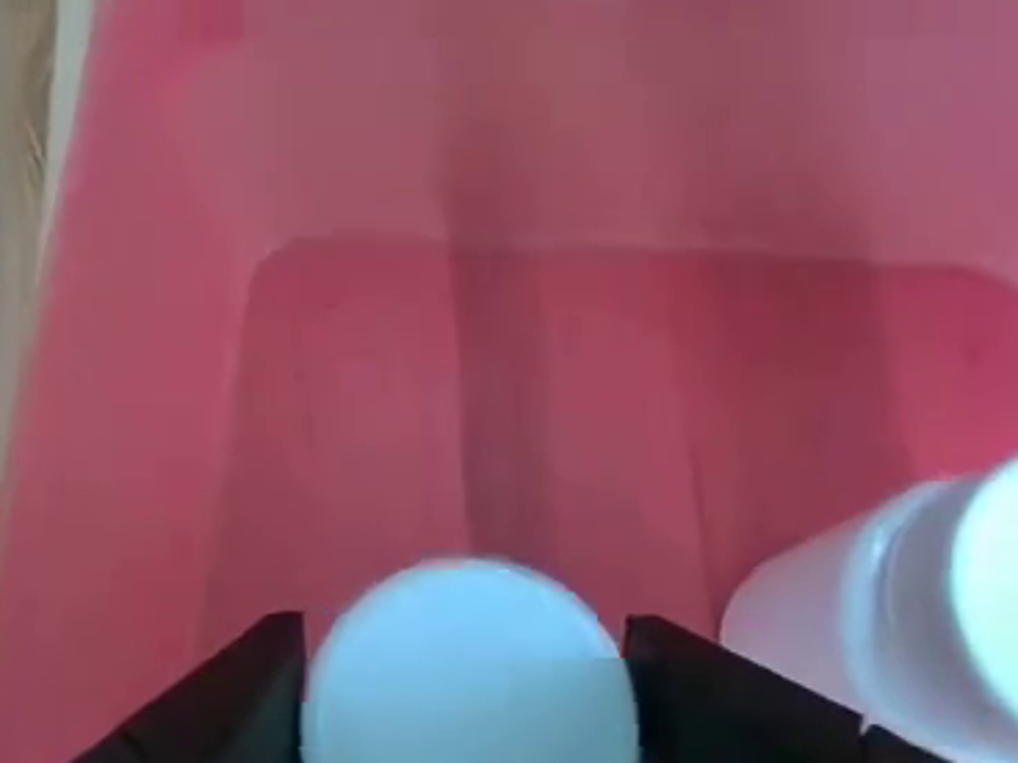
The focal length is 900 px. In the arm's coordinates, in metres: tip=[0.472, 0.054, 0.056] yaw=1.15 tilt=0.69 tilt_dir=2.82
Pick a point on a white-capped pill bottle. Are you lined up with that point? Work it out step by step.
White-capped pill bottle: pixel (466, 725)
Spot straight below the gripper: (482, 648)
Gap right in the image ≈ -0.002 m
Gap up in the image ≈ -0.011 m
Image right, in the arm's axes = (cos(yaw), sin(yaw)) = (cos(1.15), sin(1.15)) = (0.408, 0.913)
Image up, in the arm's axes = (-sin(yaw), cos(yaw)) = (-0.913, 0.408)
Move = gap right × image right + gap up × image up = -0.002 × (0.408, 0.913) + (-0.011) × (-0.913, 0.408) = (0.009, -0.006) m
Goal = tip + move = (0.472, 0.054) + (0.009, -0.006) = (0.481, 0.048) m
Length of the move = √(0.009² + (-0.006)²) = 0.011 m
Lined up (within 0.02 m)? 0.011 < 0.02, so yes
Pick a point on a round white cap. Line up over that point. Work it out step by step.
Round white cap: pixel (325, 725)
Spot straight below the gripper: (482, 648)
Gap right in the image ≈ -0.017 m
Gap up in the image ≈ -0.011 m
Image right, in the arm's axes = (cos(yaw), sin(yaw)) = (cos(1.15), sin(1.15)) = (0.408, 0.913)
Image up, in the arm's axes = (-sin(yaw), cos(yaw)) = (-0.913, 0.408)
Move = gap right × image right + gap up × image up = -0.017 × (0.408, 0.913) + (-0.011) × (-0.913, 0.408) = (0.003, -0.020) m
Goal = tip + move = (0.472, 0.054) + (0.003, -0.020) = (0.475, 0.034) m
Length of the move = √(0.003² + (-0.020)²) = 0.02022 m
Already lined up (within 0.02 m)? 0.02022 ≥ 0.02, so no
